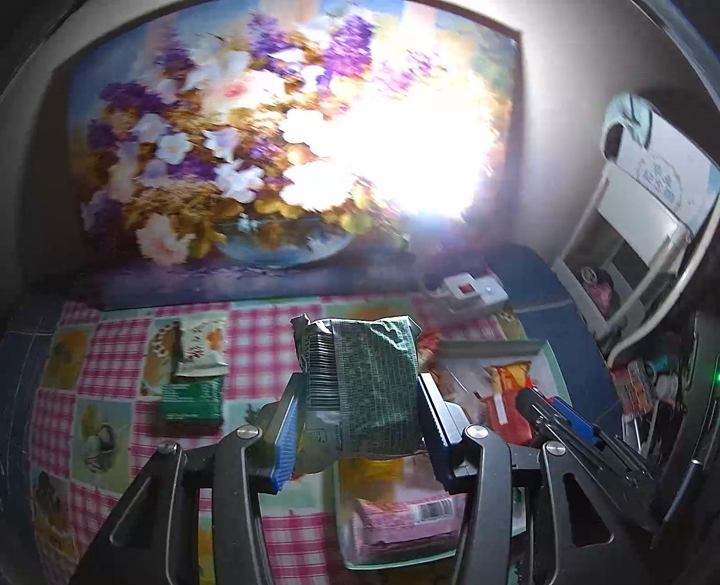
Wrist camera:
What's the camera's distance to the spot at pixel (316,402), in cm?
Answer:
10.5
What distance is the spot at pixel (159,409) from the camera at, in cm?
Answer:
24.3
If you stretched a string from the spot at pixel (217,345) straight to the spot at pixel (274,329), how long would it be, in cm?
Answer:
7.6
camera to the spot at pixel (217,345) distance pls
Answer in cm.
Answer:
28.5
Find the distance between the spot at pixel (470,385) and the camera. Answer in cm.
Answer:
30.9
